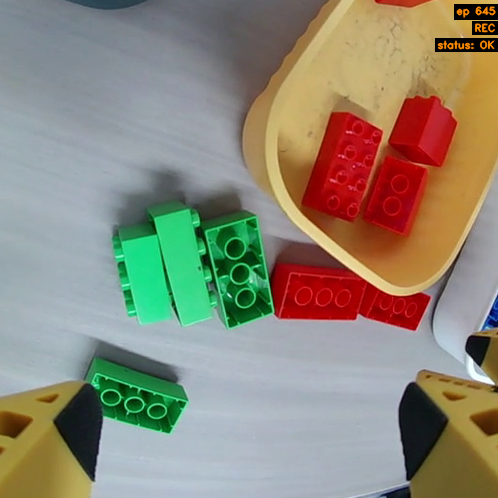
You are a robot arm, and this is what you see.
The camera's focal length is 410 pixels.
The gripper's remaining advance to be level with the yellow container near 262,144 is 11.7 cm.
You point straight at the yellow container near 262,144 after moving 0.9 cm to the right and 3.1 cm up.
